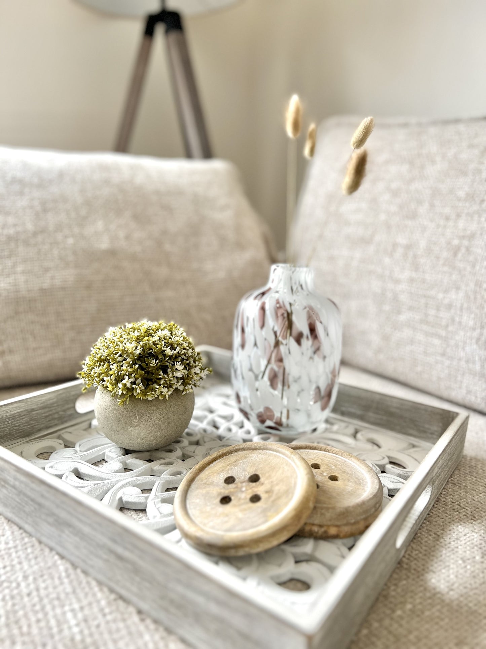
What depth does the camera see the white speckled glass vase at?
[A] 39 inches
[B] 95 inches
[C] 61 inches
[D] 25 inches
[D]

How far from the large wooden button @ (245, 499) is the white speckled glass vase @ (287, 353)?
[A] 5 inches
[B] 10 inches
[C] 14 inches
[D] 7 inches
[D]

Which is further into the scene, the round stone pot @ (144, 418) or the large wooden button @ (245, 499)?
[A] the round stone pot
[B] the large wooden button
[A]

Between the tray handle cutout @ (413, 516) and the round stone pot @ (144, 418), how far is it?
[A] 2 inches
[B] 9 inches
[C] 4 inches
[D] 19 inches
[B]

